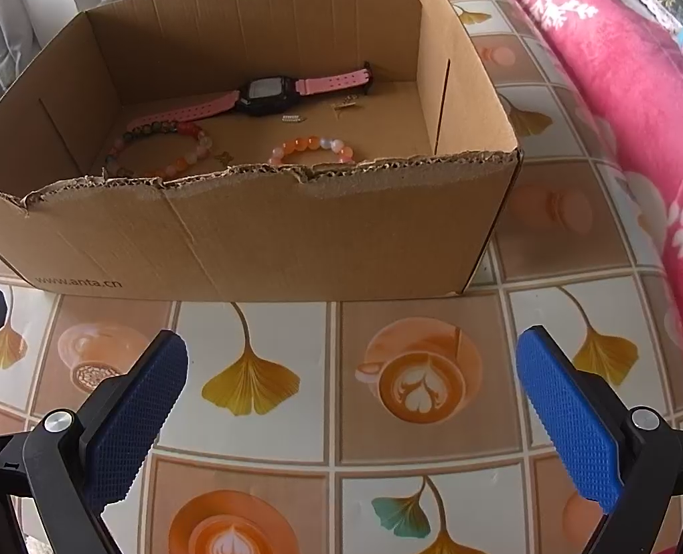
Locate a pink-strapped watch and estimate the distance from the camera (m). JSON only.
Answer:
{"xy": [269, 90], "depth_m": 0.312}

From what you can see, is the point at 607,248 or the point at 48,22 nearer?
the point at 607,248

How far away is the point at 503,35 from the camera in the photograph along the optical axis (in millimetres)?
365

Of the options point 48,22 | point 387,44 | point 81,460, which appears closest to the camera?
point 81,460

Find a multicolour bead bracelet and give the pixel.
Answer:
(161,146)

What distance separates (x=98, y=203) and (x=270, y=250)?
8.1 centimetres

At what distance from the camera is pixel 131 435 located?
0.078 metres

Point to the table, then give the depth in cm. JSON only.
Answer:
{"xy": [274, 451], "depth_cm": 19.6}

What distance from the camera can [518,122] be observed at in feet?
0.974

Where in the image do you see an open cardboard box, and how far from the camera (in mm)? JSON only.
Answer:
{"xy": [242, 237], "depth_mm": 177}

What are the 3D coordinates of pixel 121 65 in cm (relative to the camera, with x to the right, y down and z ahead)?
(-20.9, -18.9, 30.7)

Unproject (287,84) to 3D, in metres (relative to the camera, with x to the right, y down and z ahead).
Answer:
(-0.047, -0.161, 0.318)

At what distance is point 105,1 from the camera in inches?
45.24

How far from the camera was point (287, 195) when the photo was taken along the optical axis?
0.151 meters

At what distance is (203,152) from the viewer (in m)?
0.293

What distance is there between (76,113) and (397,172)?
0.294 m

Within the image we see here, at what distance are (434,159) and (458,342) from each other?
0.118 metres

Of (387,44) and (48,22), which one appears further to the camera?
(48,22)

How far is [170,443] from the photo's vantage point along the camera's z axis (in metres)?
0.198

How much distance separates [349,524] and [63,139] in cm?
32.9

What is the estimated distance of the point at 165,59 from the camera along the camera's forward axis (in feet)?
1.007
